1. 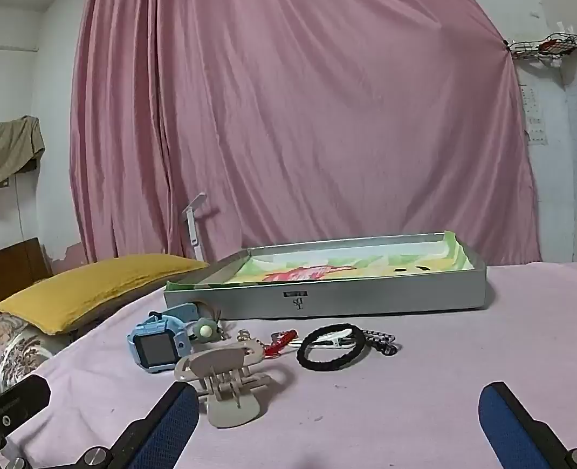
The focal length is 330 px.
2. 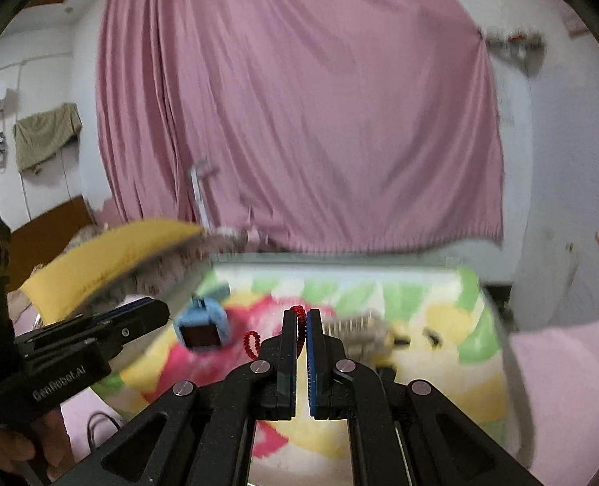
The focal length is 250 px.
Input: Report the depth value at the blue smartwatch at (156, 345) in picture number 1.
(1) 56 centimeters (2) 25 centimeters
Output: (2)
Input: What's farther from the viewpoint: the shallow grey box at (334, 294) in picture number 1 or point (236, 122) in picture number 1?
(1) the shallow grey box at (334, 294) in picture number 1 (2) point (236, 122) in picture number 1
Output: (2)
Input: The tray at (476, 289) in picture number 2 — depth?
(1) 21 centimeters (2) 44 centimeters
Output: (1)
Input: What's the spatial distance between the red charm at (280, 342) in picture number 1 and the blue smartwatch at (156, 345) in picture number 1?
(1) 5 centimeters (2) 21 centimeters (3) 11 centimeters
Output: (3)
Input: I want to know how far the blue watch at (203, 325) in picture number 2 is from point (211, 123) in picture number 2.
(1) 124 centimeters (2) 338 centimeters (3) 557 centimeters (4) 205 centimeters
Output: (1)
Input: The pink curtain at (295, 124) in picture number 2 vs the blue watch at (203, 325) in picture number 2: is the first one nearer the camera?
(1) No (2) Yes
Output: (1)
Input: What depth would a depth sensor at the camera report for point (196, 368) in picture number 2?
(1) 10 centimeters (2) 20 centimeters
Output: (2)
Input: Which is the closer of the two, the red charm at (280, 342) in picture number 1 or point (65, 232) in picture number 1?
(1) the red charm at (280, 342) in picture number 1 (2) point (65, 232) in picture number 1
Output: (1)
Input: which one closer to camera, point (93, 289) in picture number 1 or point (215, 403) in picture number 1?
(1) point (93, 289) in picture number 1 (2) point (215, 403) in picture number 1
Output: (2)
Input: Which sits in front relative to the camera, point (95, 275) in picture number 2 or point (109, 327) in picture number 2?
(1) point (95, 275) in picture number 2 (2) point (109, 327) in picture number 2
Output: (2)
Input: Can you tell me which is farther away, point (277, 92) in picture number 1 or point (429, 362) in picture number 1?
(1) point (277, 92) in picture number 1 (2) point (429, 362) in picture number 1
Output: (1)
